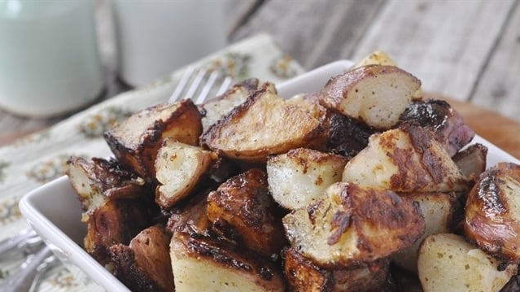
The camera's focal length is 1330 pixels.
The segment joining the spot at pixel (104, 237) and the charred potato piece at (353, 224) has a length of ten centimetres.
The distance from the spot at pixel (316, 289) to the spot at pixel (233, 137) is seven centimetres.
The charred potato piece at (353, 224) has a depth from the camera of forty centimetres.
